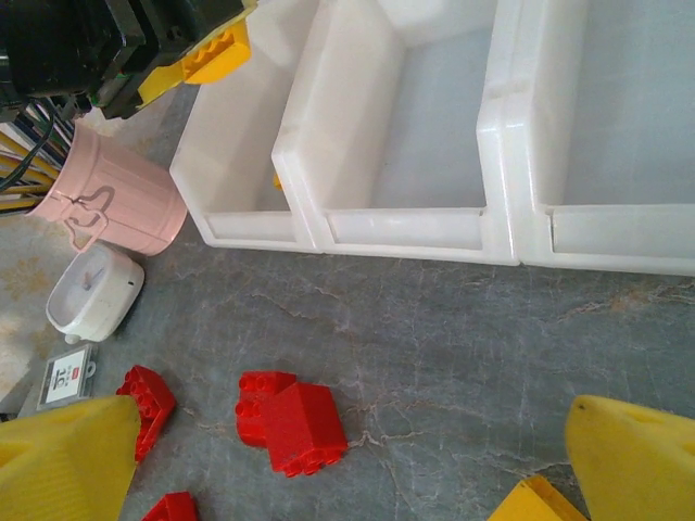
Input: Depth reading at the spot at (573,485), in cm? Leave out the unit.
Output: 17.9
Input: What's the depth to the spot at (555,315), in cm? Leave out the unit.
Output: 20.5
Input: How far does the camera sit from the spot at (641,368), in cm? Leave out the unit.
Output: 17.9
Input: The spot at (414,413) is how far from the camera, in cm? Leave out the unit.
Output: 22.9
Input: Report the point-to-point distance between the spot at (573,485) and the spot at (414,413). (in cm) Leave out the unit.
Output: 8.0
